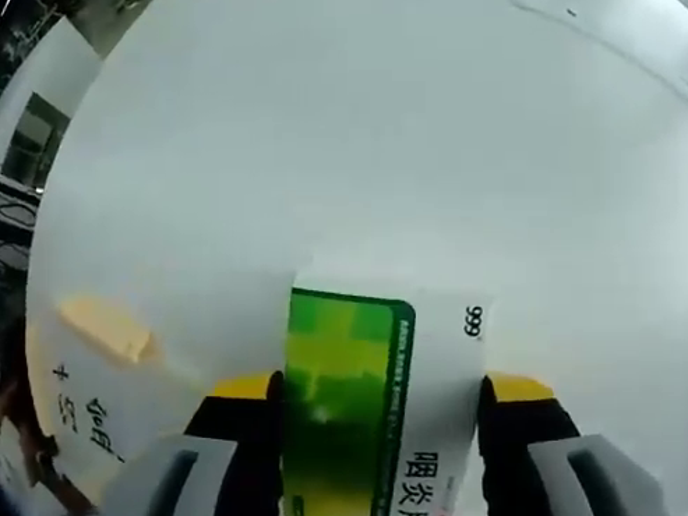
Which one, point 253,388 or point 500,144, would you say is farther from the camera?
point 500,144

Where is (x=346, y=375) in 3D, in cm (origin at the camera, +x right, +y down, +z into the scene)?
(0.0, 4.3, 10.1)

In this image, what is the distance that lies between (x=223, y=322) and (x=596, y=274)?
19.9 cm

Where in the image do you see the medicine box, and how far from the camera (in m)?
(376,428), 0.097 m

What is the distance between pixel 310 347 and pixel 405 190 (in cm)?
8.4

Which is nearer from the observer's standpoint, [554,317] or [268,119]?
[554,317]

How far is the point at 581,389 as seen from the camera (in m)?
0.109

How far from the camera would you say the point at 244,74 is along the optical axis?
163 millimetres

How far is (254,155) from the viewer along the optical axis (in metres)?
0.151

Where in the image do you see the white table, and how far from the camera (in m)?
(391, 116), 0.144 m

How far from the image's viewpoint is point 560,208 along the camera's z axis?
0.410 feet

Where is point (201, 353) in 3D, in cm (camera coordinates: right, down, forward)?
(-7.7, 5.1, 13.9)

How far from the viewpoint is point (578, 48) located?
0.136m

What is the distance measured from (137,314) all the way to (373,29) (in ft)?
0.782

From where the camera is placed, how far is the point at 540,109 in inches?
5.26

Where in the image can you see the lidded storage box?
[109, 327]

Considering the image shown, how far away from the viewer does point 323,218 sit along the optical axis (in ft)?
0.461

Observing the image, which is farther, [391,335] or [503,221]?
[503,221]

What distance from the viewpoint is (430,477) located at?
0.299 ft

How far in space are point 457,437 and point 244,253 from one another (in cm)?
12.7
